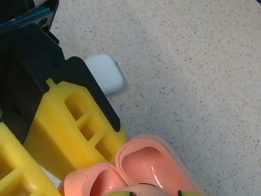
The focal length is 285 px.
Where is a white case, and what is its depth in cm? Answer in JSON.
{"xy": [104, 72], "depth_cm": 38.2}
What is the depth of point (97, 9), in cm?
45.6
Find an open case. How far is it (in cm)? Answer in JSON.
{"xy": [152, 169], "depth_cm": 11.1}
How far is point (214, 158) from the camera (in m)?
0.40
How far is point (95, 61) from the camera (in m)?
0.39
